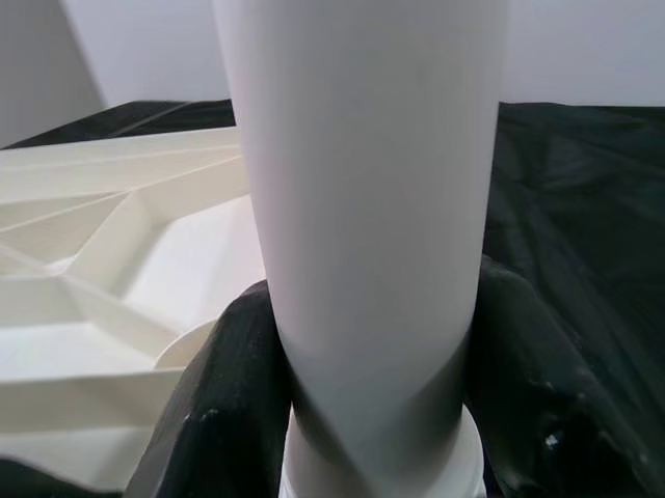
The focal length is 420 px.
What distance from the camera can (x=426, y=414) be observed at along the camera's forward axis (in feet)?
0.224

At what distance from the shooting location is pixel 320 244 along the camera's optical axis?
5.6 centimetres

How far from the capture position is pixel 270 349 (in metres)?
0.068

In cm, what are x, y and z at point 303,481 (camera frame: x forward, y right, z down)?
(8.0, -0.6, 4.5)

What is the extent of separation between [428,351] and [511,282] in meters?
0.022

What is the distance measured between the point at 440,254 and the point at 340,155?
1.9cm

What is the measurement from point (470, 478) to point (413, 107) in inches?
2.75

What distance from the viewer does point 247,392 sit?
6.0cm

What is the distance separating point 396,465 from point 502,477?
0.017m

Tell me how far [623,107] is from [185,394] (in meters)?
0.532

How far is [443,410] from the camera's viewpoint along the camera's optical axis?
70mm

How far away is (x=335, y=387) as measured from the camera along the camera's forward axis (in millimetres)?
64

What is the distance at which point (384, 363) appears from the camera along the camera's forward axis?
6.1cm

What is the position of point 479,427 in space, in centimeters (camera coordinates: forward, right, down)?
(7.2, 2.5, 3.2)

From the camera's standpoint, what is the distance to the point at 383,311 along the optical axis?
2.28 inches

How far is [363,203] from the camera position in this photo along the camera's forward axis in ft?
0.174

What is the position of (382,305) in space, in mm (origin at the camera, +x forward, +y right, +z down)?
(58, 7, 8)

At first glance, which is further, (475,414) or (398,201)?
(475,414)

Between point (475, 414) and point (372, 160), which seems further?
point (475, 414)
